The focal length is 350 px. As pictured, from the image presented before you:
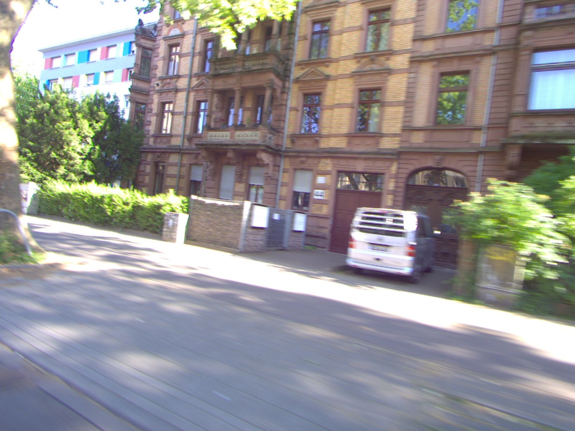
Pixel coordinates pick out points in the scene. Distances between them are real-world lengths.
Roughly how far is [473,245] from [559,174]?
3900 millimetres

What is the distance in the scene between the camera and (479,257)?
7.97m

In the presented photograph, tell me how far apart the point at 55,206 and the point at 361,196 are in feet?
47.4

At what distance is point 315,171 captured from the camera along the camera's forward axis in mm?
17068

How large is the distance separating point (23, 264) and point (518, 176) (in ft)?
48.2

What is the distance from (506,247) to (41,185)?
20187 millimetres

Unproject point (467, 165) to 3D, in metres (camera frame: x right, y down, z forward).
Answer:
(7.04, -1.90, 13.72)

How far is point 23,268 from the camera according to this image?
6.33 meters

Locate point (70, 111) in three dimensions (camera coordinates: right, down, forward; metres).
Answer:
(-10.72, -4.94, 18.05)

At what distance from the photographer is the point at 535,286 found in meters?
7.59

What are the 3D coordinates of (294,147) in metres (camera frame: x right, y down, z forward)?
(0.36, -3.25, 17.71)

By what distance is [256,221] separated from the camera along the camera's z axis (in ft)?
40.5

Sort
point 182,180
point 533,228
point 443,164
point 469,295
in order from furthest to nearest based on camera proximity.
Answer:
point 182,180, point 443,164, point 469,295, point 533,228

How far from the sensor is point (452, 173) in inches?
631

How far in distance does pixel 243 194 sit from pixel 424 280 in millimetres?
10876

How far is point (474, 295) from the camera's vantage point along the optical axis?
25.7 feet

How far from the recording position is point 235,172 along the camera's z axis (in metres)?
18.8

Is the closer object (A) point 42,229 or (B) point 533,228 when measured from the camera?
(B) point 533,228

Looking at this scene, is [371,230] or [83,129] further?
[83,129]

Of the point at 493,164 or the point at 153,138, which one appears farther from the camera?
the point at 153,138

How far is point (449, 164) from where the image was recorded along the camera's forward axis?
46.1ft

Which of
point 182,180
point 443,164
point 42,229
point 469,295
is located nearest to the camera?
point 469,295

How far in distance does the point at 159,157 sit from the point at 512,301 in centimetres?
2025
